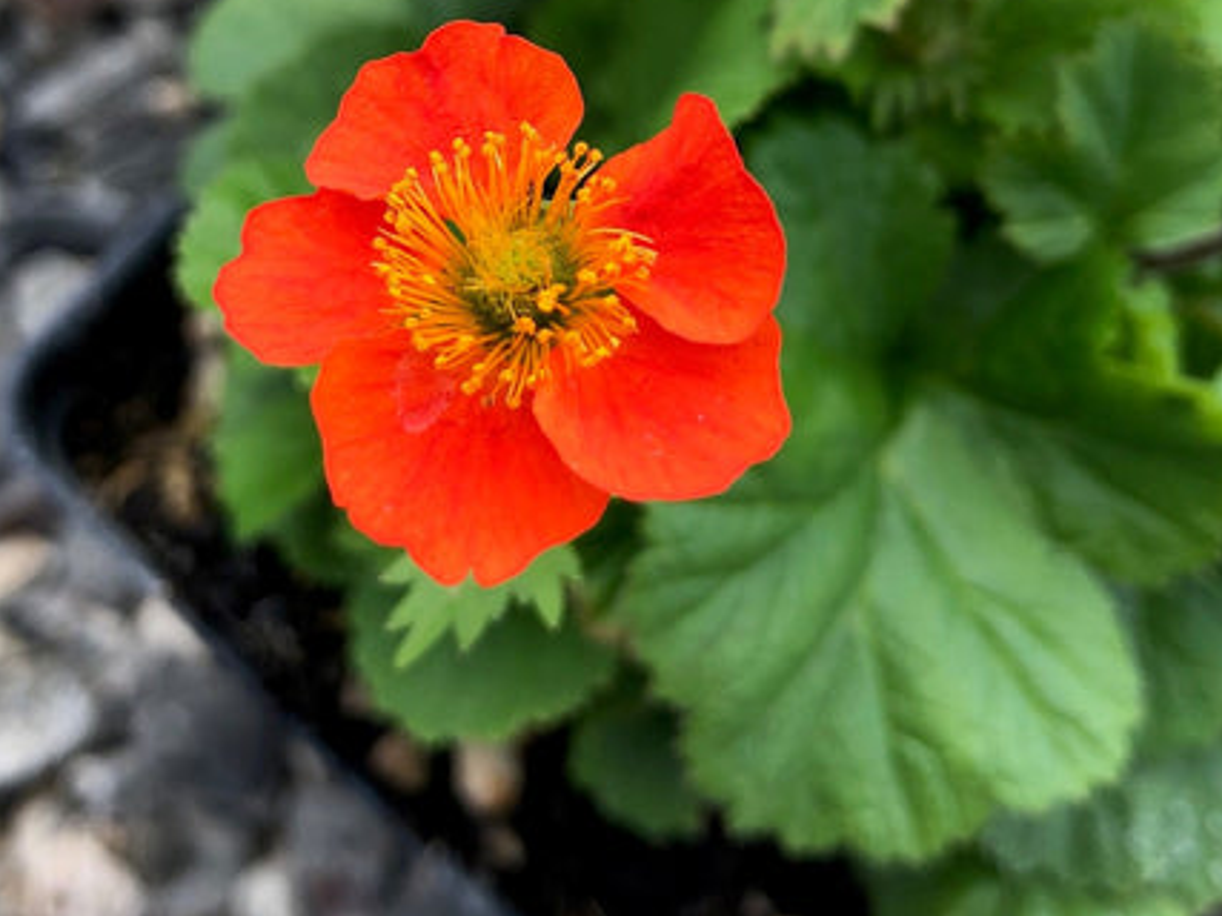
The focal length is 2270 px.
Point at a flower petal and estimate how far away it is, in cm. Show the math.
Pixel: (442, 468)
Endpoints: (319, 382), (565, 542)
Size in pixels = √((565 - 319)² + (542 - 382)²) = 293 px
Actual size ≈ 1.7 cm
Distance from the camera = focal length · actual size / size in pixels = 2270 · 1.7 / 293 = 13.2 cm
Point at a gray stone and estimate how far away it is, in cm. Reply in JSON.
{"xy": [7, 731], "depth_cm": 23.0}
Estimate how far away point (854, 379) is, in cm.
17.6
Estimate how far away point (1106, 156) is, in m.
0.167
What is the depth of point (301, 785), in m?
0.225
